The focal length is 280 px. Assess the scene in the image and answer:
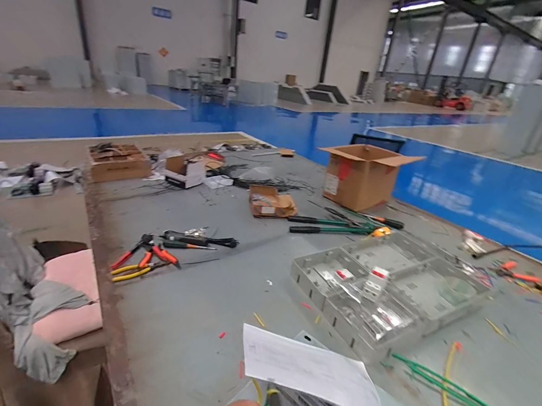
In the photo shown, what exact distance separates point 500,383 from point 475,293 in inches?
9.97

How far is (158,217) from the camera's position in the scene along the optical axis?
108.1cm

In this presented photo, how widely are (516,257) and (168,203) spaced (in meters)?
1.450

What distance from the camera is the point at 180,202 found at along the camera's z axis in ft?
4.047

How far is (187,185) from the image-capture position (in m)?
1.371

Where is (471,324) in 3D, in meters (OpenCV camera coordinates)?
(0.556, 0.337, 0.763)

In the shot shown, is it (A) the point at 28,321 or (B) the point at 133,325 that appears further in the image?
(A) the point at 28,321

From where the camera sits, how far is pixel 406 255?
3.406 ft

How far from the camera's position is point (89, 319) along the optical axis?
832 mm

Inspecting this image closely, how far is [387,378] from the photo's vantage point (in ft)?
2.007

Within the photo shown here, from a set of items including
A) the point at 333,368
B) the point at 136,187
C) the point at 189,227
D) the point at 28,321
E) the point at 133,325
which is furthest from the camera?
the point at 136,187

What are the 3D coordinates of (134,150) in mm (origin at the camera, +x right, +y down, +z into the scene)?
(-744, -286, 1498)

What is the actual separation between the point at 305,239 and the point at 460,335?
1.785ft

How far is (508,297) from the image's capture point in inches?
34.97

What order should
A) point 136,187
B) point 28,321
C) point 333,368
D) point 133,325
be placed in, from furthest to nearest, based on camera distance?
point 136,187 → point 28,321 → point 133,325 → point 333,368

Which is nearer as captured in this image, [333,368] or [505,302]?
[333,368]

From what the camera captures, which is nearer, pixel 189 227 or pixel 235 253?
pixel 235 253

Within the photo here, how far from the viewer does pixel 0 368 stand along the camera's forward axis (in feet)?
2.322

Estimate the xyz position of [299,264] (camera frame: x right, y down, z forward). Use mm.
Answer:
(93, 199, 895)

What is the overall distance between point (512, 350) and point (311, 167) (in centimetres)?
149.4

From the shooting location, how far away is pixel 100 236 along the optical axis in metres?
0.973

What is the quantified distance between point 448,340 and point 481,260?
1.706 ft

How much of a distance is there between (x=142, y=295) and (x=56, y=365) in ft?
1.019
